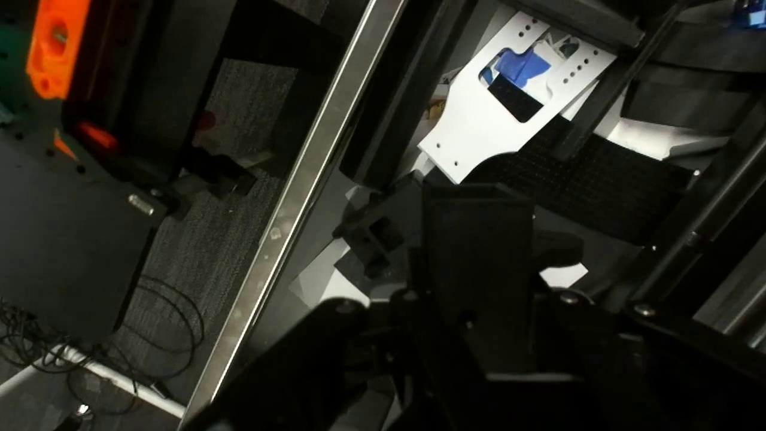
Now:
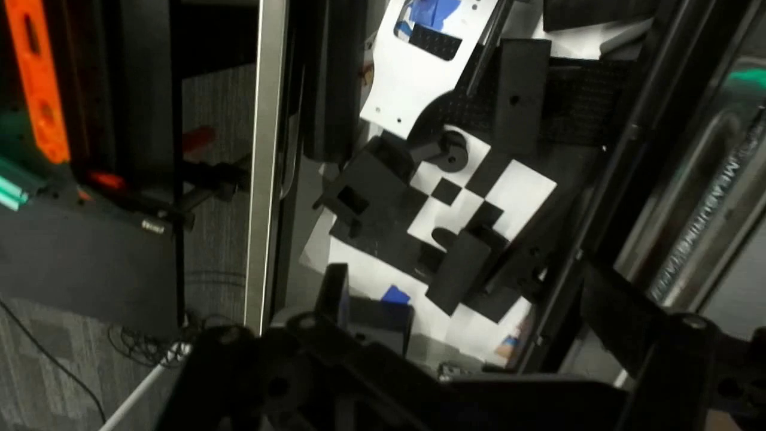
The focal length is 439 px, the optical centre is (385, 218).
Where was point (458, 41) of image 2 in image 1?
[538, 105]
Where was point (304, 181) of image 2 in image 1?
[323, 202]
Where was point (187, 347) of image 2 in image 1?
[71, 351]
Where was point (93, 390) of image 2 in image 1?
out of view
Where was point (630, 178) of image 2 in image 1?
[676, 283]
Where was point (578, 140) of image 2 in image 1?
[621, 233]
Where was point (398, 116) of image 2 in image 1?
[456, 159]
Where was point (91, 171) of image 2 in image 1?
[83, 120]
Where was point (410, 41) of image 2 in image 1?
[489, 88]
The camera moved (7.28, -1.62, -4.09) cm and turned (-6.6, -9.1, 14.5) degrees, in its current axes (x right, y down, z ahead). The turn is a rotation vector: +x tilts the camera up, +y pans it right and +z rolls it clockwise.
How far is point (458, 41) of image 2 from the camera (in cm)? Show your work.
Match in image 1: (538, 105)
Lens distortion: small
With the camera's turn undone = (538, 105) rotated by (6.6, 9.1, -14.5) degrees = (585, -9)
Shift in x = 585 - 458 = 127 px
Pixels from centre = 585 - 385 = 200 px
Depth = (focal length · move right - pixels from centre · move ahead) / shift = (439 · 7.28 - 200 · (-4.09)) / 127 = (3195.92 - (-818)) / 127 = 4013.92 / 127 = 31.6 cm
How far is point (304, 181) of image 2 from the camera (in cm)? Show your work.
Match in image 1: (323, 202)
Lens distortion: small
With the camera's turn undone = (323, 202) rotated by (6.6, 9.1, -14.5) degrees = (384, 159)
Shift in x = 384 - 304 = 80 px
Pixels from centre = 384 - 385 = -1 px
Depth = (focal length · move right - pixels from centre · move ahead) / shift = (439 · 7.28 - (-1) · (-4.09)) / 80 = (3195.92 - 4.09) / 80 = 3191.83 / 80 = 39.9 cm
